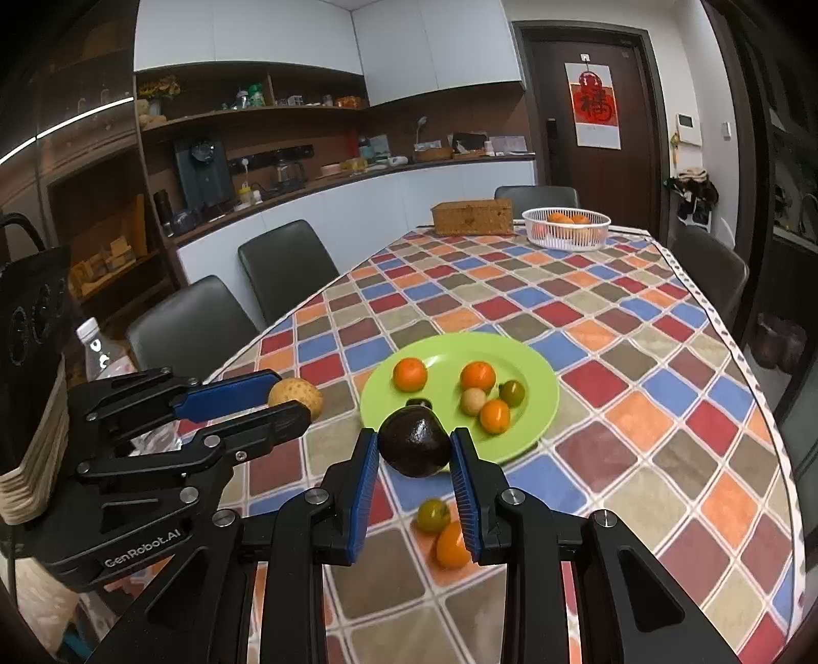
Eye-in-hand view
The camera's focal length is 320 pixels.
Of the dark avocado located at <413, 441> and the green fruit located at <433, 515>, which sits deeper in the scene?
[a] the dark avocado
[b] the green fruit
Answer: b
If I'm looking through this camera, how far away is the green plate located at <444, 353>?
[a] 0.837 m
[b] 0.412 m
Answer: b
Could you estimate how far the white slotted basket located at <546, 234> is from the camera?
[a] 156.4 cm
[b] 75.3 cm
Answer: b
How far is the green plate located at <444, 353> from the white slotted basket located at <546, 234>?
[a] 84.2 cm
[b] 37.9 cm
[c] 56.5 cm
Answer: c
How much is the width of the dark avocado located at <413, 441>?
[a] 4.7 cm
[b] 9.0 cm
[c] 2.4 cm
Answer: c
